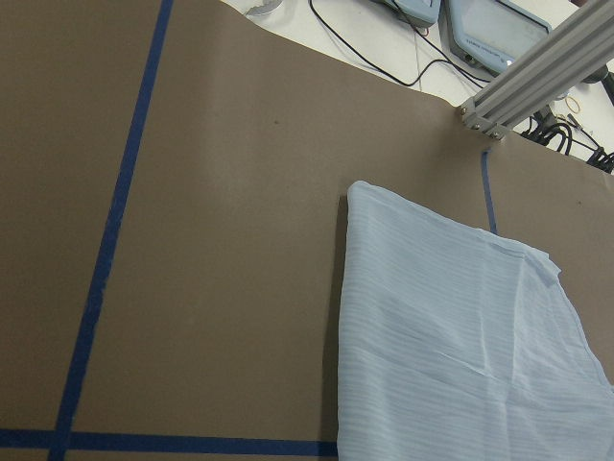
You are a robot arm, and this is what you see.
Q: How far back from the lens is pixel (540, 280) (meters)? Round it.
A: 0.52 m
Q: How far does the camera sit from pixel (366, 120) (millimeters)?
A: 494 mm
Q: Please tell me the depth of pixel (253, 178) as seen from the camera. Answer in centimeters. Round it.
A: 40 cm
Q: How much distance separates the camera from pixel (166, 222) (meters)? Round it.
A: 0.35 m
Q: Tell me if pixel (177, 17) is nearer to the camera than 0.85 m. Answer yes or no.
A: Yes
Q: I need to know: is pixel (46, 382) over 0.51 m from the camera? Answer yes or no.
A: No
